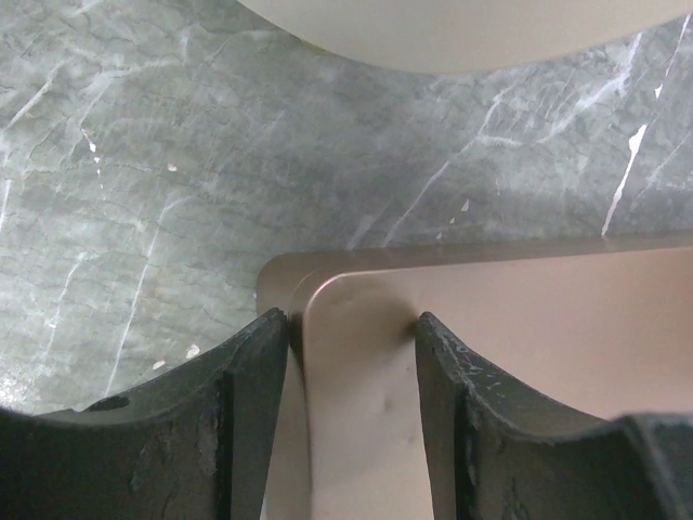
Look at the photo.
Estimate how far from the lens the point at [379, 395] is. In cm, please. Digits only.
14.4

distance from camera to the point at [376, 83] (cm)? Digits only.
20.8

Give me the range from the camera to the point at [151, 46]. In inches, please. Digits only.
6.8

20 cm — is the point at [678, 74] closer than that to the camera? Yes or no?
No

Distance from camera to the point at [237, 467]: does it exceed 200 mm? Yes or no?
No

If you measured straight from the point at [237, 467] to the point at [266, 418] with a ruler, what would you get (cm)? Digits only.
2.6

